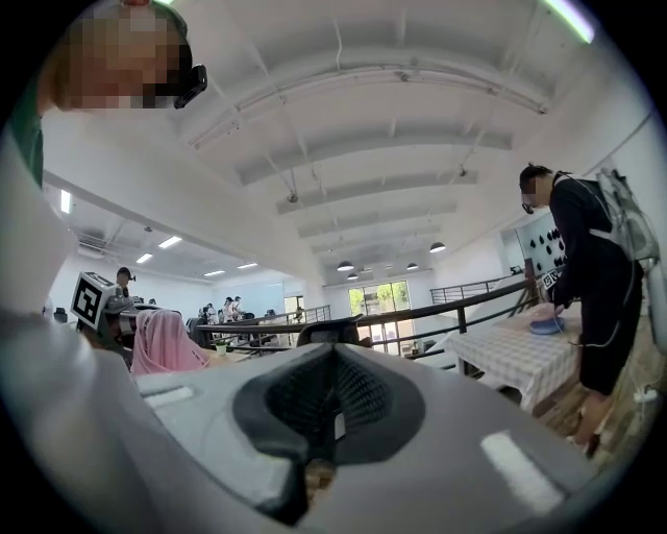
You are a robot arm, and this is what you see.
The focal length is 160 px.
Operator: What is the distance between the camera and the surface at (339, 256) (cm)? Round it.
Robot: 736 centimetres
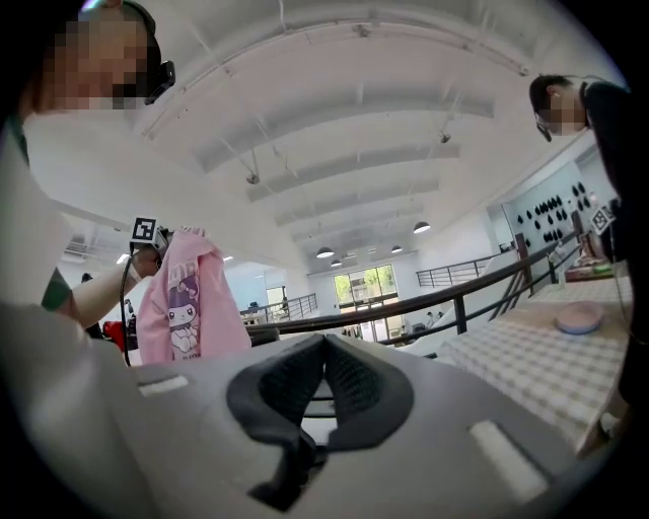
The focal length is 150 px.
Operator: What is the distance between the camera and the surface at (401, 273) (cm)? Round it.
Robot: 685 centimetres
